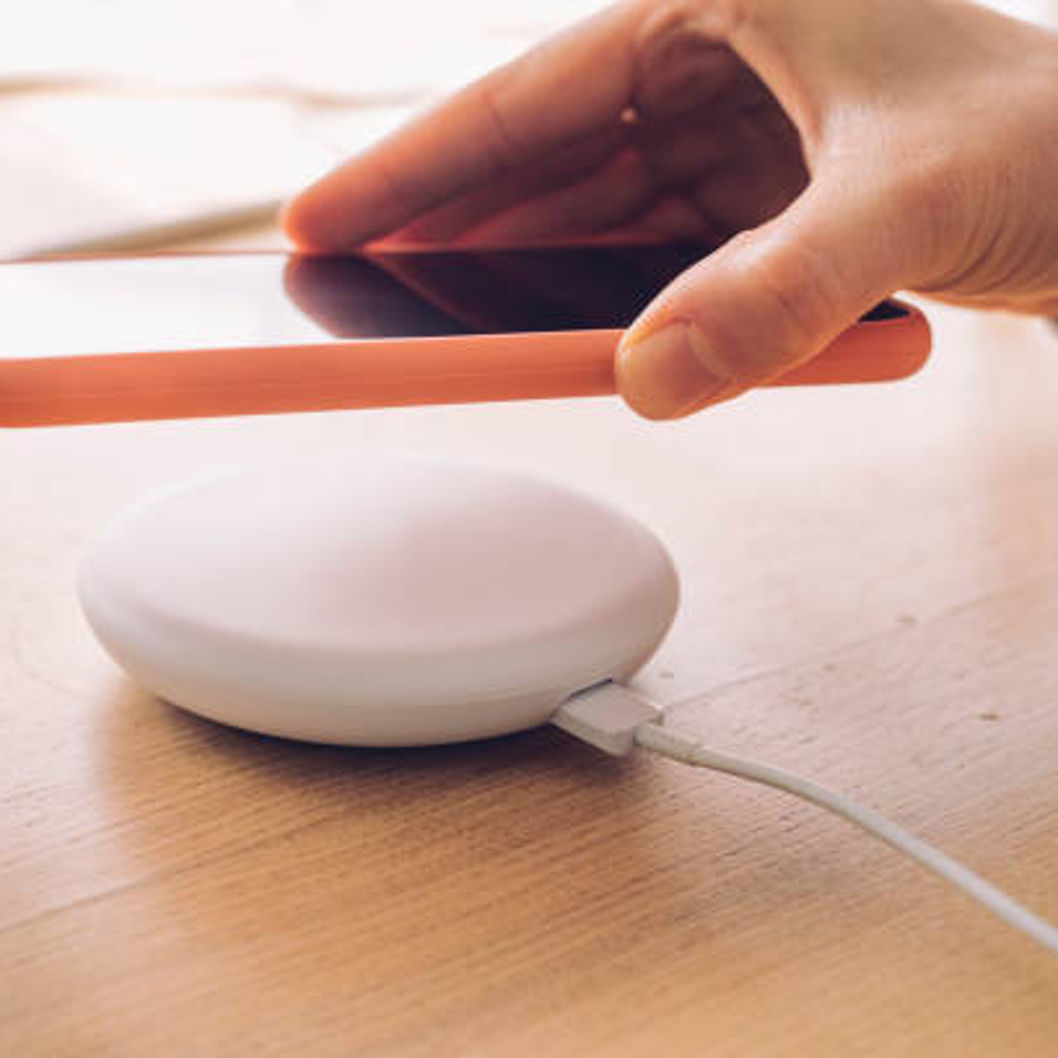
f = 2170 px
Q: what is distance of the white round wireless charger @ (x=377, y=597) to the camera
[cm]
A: 31.9 centimetres
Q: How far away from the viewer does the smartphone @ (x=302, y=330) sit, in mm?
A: 339 millimetres
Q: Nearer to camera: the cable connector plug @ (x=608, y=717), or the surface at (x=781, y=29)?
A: The cable connector plug @ (x=608, y=717)
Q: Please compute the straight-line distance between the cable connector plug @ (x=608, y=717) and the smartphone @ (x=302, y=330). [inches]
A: 3.1 inches
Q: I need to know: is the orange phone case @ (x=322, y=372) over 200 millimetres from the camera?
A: Yes
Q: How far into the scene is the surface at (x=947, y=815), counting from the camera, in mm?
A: 311 millimetres
